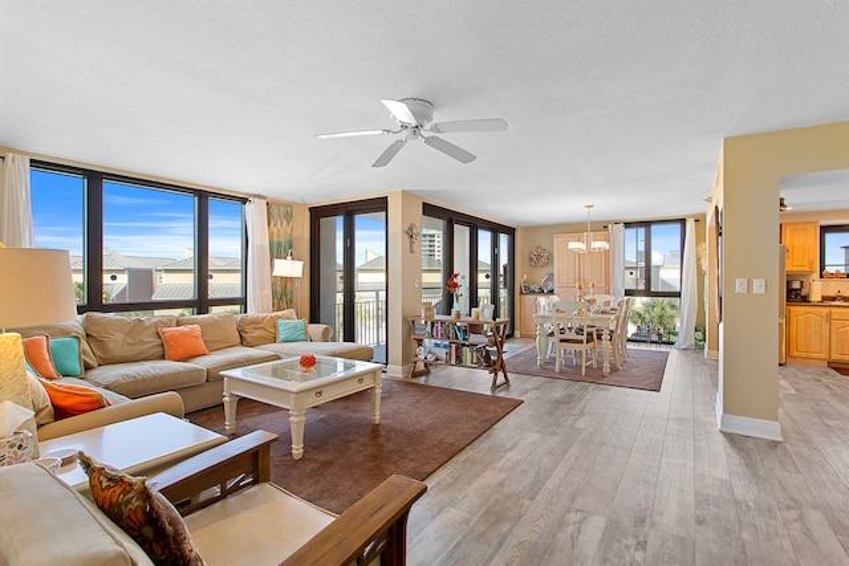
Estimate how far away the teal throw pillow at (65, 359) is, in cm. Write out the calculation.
Endpoints: (66, 336), (66, 377)
True span ~ 32.8 cm
Apparent span = 377 - 336 = 41 px
Focal length ~ 410 px
Distance = focal length * true span / apparent span = 410 * 32.8 / 41 = 328.0 cm
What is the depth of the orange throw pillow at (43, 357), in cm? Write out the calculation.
Endpoints: (34, 336), (47, 379)
True span ~ 33.2 cm
Apparent span = sqrt((47 - 34)**2 + (379 - 336)**2) = 45 px
Distance = focal length * true span / apparent span = 410 * 33.2 / 45 = 302.5 cm
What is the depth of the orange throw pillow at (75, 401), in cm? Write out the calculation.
Endpoints: (46, 392), (110, 403)
True span ~ 34.3 cm
Apparent span = sqrt((110 - 46)**2 + (403 - 392)**2) = 65 px
Distance = focal length * true span / apparent span = 410 * 34.3 / 65 = 216.4 cm
